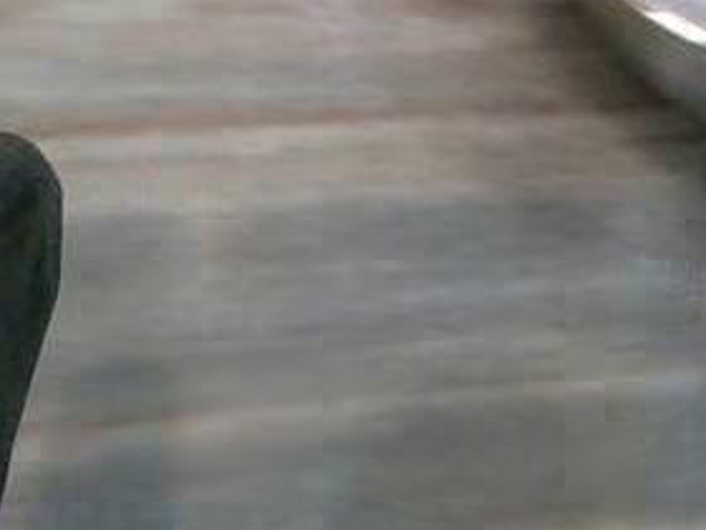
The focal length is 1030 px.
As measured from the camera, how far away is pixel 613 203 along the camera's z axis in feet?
0.52

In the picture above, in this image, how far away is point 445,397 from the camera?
0.13 meters

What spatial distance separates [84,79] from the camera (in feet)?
0.58

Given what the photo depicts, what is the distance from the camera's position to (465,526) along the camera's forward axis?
123 millimetres

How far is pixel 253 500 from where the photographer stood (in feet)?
0.41

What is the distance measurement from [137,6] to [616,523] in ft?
0.43

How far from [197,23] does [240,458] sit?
0.10m

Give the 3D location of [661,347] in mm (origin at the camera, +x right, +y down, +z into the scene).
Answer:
(42, 11, 140)

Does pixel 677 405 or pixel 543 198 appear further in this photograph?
pixel 543 198

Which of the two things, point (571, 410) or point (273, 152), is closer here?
point (571, 410)

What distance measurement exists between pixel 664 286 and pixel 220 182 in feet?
0.23

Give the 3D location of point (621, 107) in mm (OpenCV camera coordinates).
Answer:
(46, -27, 174)

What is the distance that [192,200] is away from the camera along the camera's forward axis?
158mm

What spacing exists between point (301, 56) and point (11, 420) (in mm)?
111

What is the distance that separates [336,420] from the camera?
132 mm

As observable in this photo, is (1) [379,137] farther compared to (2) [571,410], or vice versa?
(1) [379,137]

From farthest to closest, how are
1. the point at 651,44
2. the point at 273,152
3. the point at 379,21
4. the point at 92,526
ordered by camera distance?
1. the point at 379,21
2. the point at 273,152
3. the point at 651,44
4. the point at 92,526

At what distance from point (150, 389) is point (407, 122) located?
65 mm

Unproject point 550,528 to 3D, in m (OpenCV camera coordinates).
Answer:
(0.023, 0.030, 0.123)

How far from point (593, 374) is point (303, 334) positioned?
39 mm

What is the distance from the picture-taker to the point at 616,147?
0.17 meters

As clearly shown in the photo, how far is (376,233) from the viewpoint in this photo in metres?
0.15

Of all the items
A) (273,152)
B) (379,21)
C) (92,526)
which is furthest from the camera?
(379,21)
